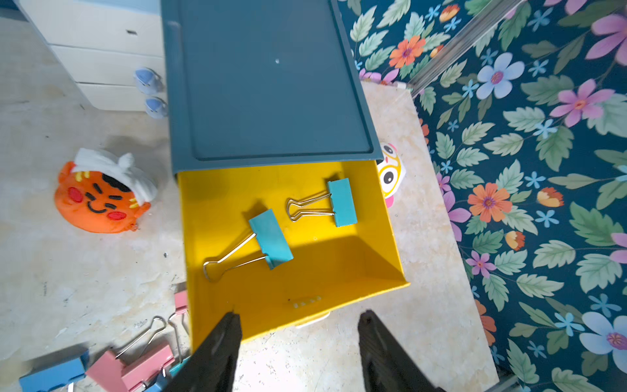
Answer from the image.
- Give the horizontal offset in the image from the fingertips to the blue binder clip seen at <62, 374>.
A) left 0.270 metres
B) right 0.270 metres
- A
- Tell me how much farther the gripper must advance to line up with the blue binder clip seen at <62, 374>.
A) 0.071 metres
B) 0.037 metres
- A
- Still short of the drawer seen at <92, 66> after the jaws advance 0.6 metres straight ahead?
A) No
B) Yes
- A
